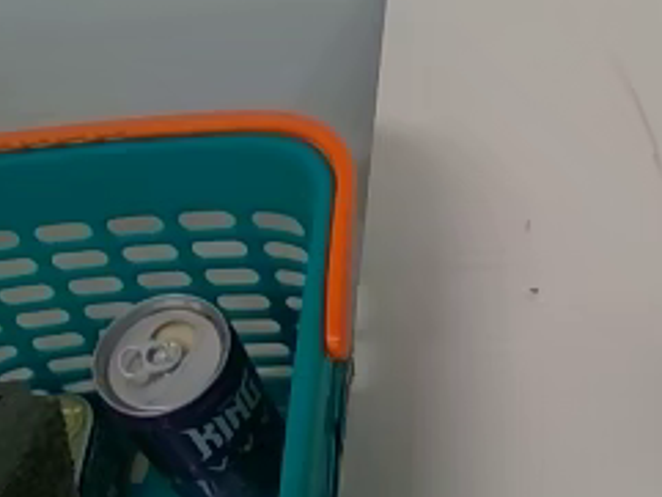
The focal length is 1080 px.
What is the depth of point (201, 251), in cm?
48.5
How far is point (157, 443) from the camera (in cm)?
41.0
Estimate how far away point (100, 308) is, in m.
0.520
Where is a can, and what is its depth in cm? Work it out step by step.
Position in the image: (177, 383)
Opposite edges: (161, 465), (261, 384)
Span in pixels = √((261 - 161)² + (465 - 384)²) = 129 px
Real span ≈ 5.0 cm
Depth = focal length × real span / span in pixels = 1080 × 5.0 / 129 = 41.9 cm
